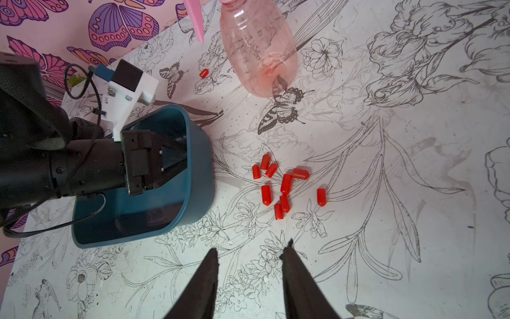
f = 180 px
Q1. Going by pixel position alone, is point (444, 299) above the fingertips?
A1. No.

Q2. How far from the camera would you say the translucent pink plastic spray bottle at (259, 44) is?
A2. Approximately 195 millimeters.

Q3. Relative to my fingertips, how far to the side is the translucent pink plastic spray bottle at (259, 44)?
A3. 8 millimeters to the right.

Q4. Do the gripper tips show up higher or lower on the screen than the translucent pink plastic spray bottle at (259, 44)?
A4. Lower.

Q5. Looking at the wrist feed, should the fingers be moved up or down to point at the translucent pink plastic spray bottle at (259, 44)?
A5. Up.

